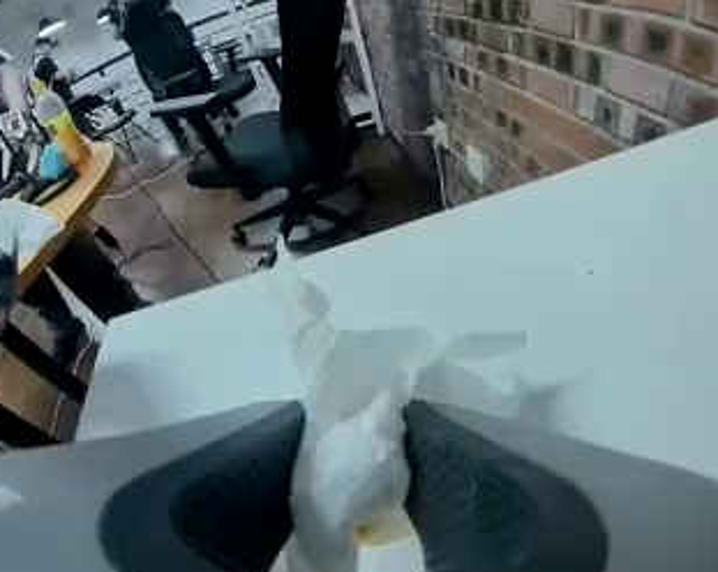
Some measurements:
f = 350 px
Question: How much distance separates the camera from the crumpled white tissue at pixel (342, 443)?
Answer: Approx. 10.4 cm

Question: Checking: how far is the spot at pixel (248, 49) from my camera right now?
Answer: Approx. 149.9 cm

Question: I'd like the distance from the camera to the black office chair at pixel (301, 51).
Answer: Approx. 79.3 cm

